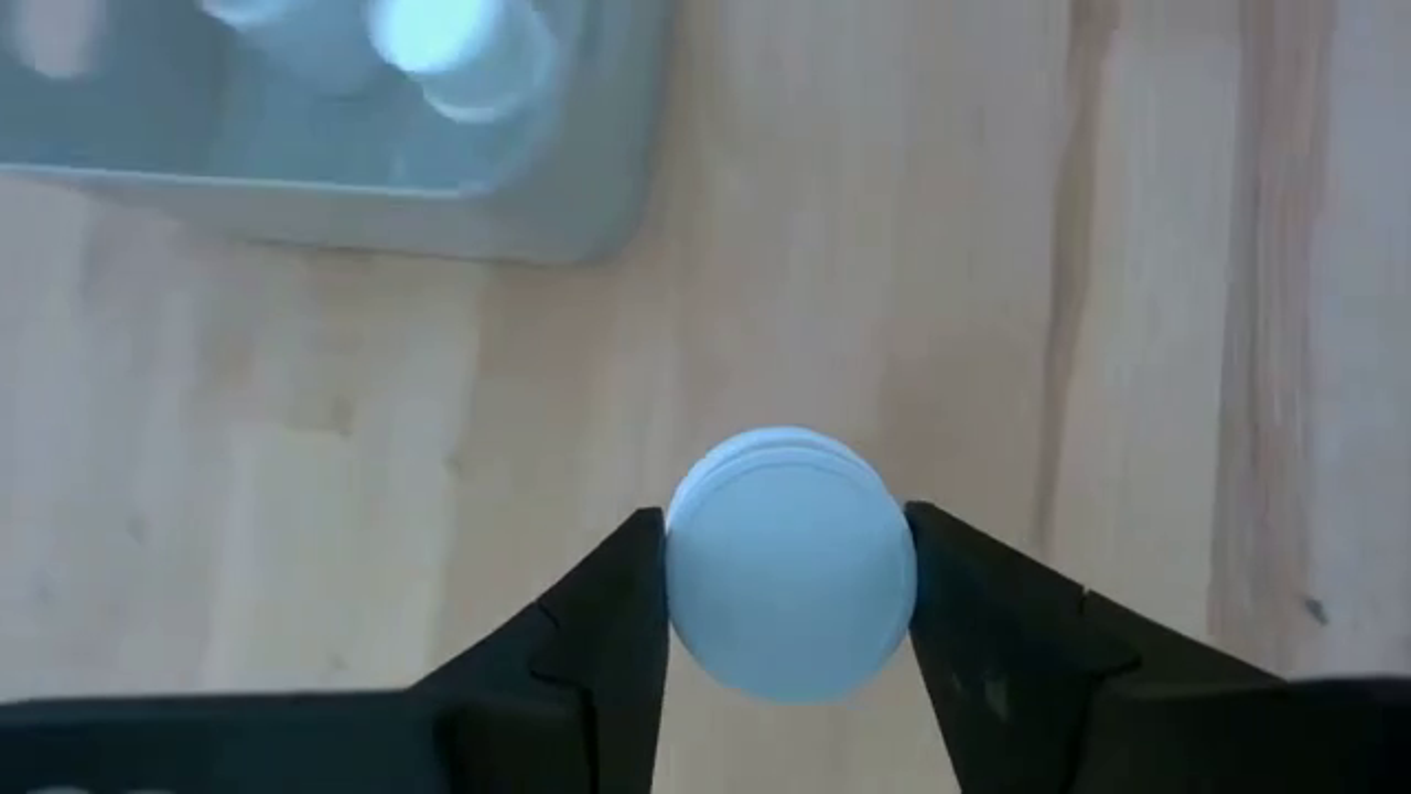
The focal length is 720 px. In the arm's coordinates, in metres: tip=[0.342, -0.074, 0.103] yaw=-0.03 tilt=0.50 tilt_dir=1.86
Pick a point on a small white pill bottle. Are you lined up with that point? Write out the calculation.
Small white pill bottle: pixel (788, 567)
Spot straight below the gripper: (777, 528)
Error right in the image: about 0.002 m
Error up in the image: about -0.005 m
Image right, in the arm's axes = (cos(yaw), sin(yaw)) = (cos(-0.03), sin(-0.03)) = (1.000, -0.030)
Image up, in the arm's axes = (-sin(yaw), cos(yaw)) = (0.030, 1.000)
Move = error right * image right + error up * image up = 0.002 * (1.000, -0.030) + (-0.005) * (0.030, 1.000) = (0.002, -0.005) m
Goal = tip + move = (0.342, -0.074) + (0.002, -0.005) = (0.344, -0.079) m
Distance to move = sqrt(0.002^2 + (-0.005)^2) = 0.005 m
Lined up (within 0.02 m)? 0.005 < 0.02, so yes
